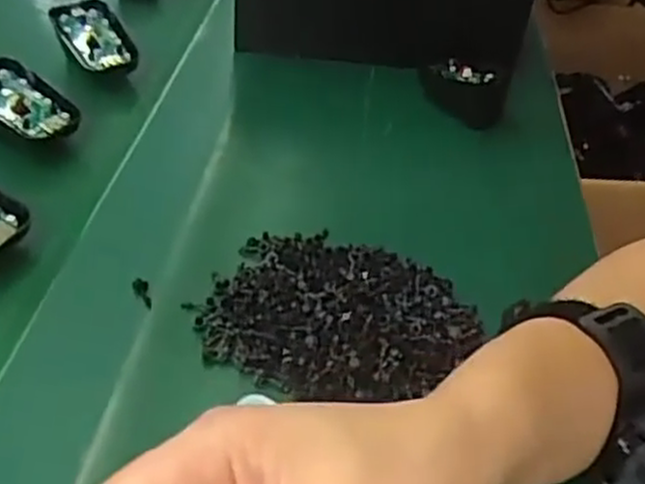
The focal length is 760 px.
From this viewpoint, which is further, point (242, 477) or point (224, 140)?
point (224, 140)

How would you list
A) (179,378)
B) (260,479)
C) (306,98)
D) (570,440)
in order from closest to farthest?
(260,479), (570,440), (179,378), (306,98)

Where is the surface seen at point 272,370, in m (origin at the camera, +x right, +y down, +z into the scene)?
(-0.023, 0.060, 0.364)

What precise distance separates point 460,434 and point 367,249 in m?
0.209

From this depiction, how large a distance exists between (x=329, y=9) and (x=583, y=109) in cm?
45.1

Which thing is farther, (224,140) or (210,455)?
(224,140)

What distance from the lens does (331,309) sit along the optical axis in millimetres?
386

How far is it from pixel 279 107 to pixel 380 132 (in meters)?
0.073

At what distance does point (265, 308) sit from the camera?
0.381 metres

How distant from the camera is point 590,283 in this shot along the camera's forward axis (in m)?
0.353

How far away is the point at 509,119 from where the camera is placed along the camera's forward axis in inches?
21.85

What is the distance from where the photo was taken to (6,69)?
497 millimetres

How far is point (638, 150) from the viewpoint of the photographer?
963 mm

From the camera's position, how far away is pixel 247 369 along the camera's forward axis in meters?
0.366

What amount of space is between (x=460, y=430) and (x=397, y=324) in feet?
0.524

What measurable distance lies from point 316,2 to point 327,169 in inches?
6.86

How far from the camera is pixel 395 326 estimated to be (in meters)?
0.379

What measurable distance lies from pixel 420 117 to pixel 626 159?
52.3 centimetres

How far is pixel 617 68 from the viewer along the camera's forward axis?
944 mm

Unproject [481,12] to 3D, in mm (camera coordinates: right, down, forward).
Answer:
(130, -189, 610)

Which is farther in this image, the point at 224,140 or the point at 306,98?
the point at 306,98

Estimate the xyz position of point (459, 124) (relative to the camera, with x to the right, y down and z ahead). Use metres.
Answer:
(0.100, -0.086, 0.546)

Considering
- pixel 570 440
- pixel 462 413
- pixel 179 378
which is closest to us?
pixel 462 413
